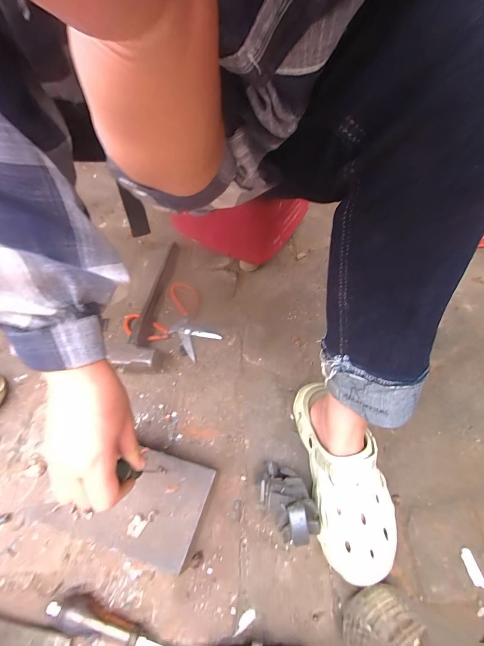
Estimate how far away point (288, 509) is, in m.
0.379
